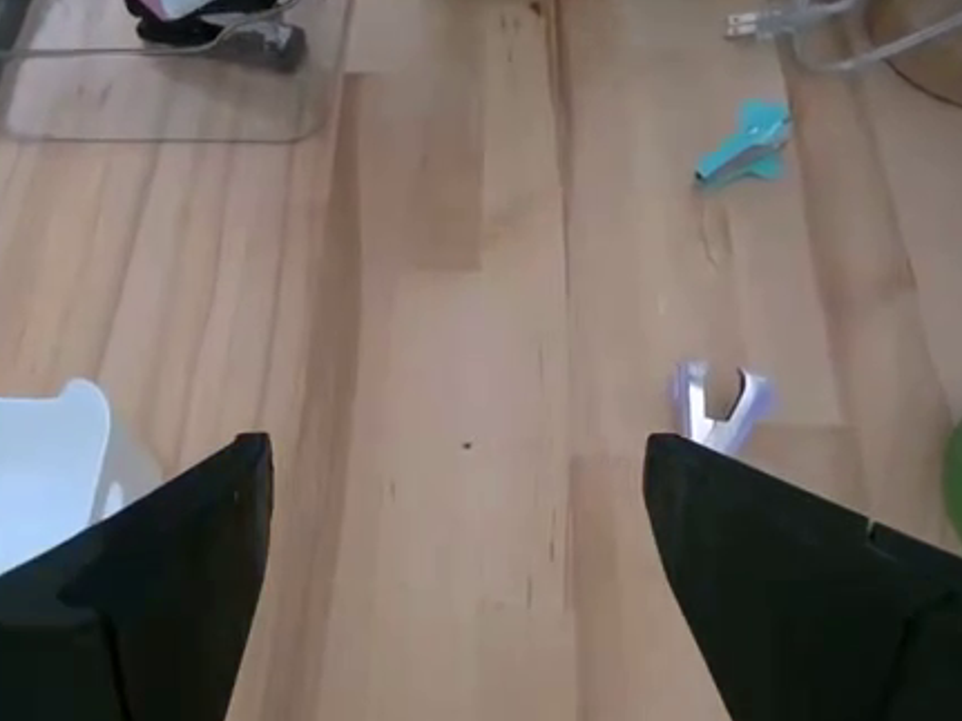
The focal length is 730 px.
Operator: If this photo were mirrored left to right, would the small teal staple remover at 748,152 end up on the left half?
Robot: Yes
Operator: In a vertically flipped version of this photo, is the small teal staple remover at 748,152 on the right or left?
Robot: Right
